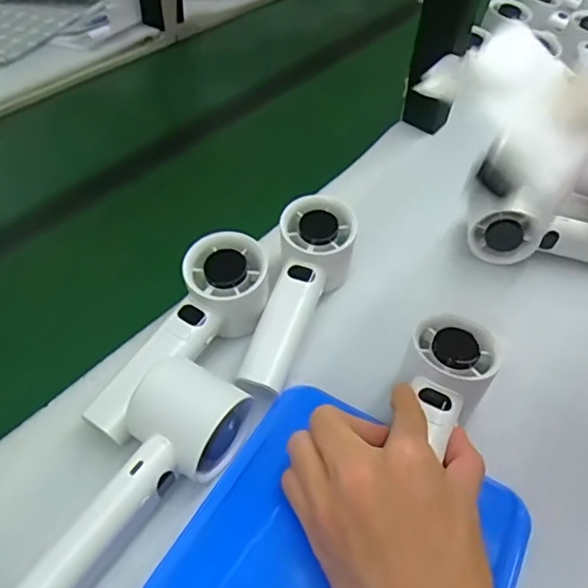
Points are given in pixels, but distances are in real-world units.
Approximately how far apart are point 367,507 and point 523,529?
0.433ft

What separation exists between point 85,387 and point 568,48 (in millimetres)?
701

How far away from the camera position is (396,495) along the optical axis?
257 millimetres

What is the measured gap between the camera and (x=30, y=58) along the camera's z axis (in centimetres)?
68.9

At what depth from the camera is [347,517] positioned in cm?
26.7

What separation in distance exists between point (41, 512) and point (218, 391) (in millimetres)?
119

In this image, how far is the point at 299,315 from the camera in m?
0.41

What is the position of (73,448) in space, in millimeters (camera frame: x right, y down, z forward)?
(-136, 95, 353)

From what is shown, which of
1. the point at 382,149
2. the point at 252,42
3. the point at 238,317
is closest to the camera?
the point at 238,317

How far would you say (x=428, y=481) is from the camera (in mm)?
262

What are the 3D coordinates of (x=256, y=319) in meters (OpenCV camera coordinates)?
(-0.027, 0.018, 0.411)

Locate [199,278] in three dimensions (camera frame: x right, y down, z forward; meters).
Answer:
(-0.065, -0.011, 0.396)

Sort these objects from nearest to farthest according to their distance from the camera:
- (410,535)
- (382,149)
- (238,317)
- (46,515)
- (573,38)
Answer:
(410,535) < (46,515) < (238,317) < (382,149) < (573,38)

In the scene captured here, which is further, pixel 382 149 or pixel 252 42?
pixel 252 42

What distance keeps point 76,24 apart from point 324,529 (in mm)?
730

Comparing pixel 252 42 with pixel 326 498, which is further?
pixel 252 42

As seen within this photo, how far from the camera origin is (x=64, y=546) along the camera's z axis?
29.9 centimetres

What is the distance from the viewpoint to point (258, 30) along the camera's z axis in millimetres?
931

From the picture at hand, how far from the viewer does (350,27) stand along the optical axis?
1.04m

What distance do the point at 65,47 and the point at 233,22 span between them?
0.952ft

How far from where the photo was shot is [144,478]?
0.31 meters

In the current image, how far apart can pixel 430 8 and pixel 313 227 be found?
0.937ft

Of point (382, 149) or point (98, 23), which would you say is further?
point (98, 23)
